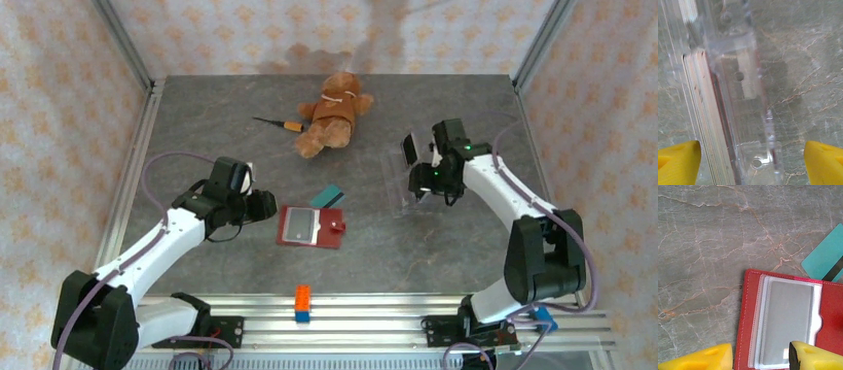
> The teal card at (x=829, y=255) is further than the bench at (x=681, y=241) by how much? Answer in a sentence.
The distance from the camera to the teal card at (x=829, y=255) exceeds that to the bench at (x=681, y=241) by 6.4 centimeters.
> Point (x=824, y=340) is further than point (x=661, y=240) by how much? Answer in a sentence.
The distance from the camera to point (x=824, y=340) exceeds that to point (x=661, y=240) by 5.9 centimeters.
> Need depth of point (x=692, y=315) from the camera. Answer in a sentence.
Measured from the camera, point (x=692, y=315) is 16.5 centimeters away.
> In the actual world, point (x=719, y=254) is how far from the bench at (x=681, y=241)? Answer in a sentence.
Taking depth into account, point (x=719, y=254) and the bench at (x=681, y=241) are 3.4 centimeters apart.
> what depth is the open red card holder at (x=834, y=311) at
Answer in a sentence.
From where the picture was taken, the open red card holder at (x=834, y=311) is about 22.0 centimeters away.
> Q: distance between the open red card holder at (x=834, y=311) and the teal card at (x=829, y=255)? Answer in a sentence.
The 3D distance between the open red card holder at (x=834, y=311) and the teal card at (x=829, y=255) comes to 7.0 centimeters.
> Is point (x=674, y=297) more than 20 centimeters from where the picture was taken? (yes/no)
No.
> For this image, determine the depth of point (x=719, y=254). Answer in a sentence.
In this image, the depth of point (x=719, y=254) is roughly 17.5 centimeters.
